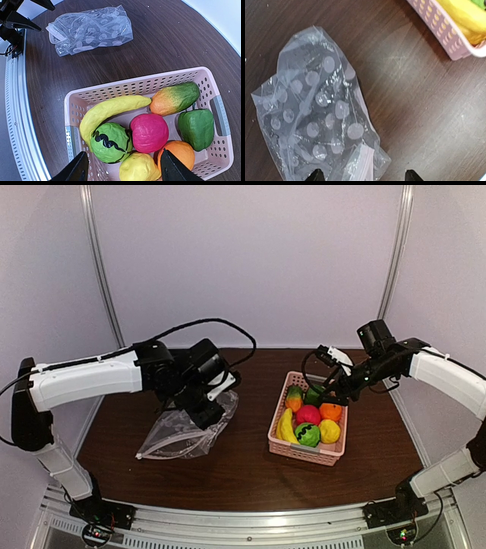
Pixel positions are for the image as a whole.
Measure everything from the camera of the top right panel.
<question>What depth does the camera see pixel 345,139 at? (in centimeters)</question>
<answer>25.0 centimeters</answer>
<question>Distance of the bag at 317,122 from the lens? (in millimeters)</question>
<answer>261 millimeters</answer>
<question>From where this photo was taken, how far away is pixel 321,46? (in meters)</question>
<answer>0.218 meters</answer>
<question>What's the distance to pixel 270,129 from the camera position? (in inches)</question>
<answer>11.3 inches</answer>
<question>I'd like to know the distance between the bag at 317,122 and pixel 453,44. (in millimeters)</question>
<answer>236 millimeters</answer>
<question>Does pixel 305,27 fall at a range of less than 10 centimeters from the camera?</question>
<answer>no</answer>
